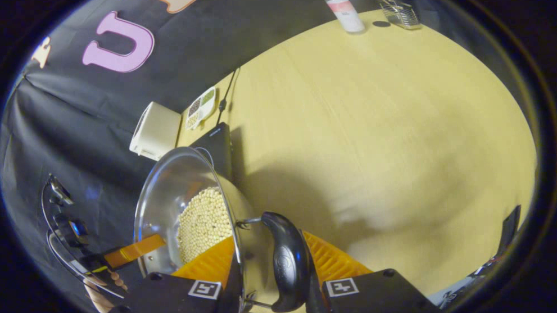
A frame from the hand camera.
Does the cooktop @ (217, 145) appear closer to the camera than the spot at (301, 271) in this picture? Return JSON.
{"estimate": false}
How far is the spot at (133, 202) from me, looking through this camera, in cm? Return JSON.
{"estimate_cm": 66.8}
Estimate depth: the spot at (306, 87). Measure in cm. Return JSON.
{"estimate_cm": 37.2}
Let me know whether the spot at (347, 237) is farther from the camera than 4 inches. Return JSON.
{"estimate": true}
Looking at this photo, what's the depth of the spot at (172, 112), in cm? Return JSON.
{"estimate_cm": 64.6}
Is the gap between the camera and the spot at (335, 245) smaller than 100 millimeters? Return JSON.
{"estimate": false}
